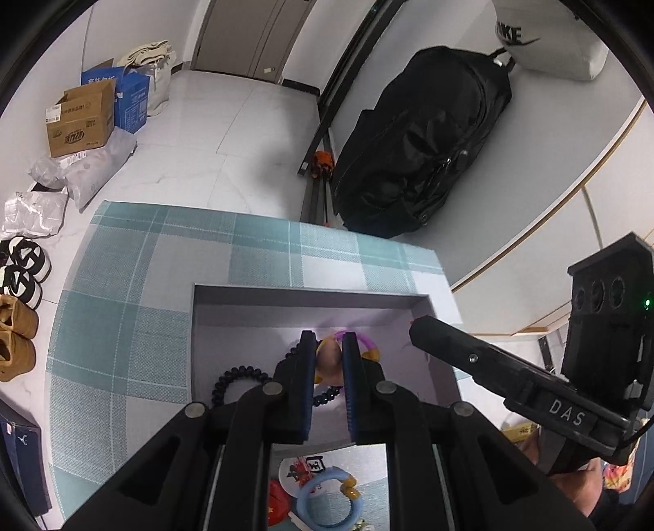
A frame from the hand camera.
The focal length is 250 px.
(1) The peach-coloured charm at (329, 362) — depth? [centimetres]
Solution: 11.3
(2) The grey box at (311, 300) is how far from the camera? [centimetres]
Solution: 17.0
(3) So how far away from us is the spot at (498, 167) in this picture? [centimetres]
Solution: 32.9
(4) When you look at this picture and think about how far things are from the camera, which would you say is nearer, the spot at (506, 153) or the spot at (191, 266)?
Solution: spot at (191, 266)
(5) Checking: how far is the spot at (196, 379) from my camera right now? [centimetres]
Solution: 15.0
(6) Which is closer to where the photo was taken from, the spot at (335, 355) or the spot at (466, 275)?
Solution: spot at (335, 355)
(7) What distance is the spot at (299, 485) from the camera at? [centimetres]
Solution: 13.0
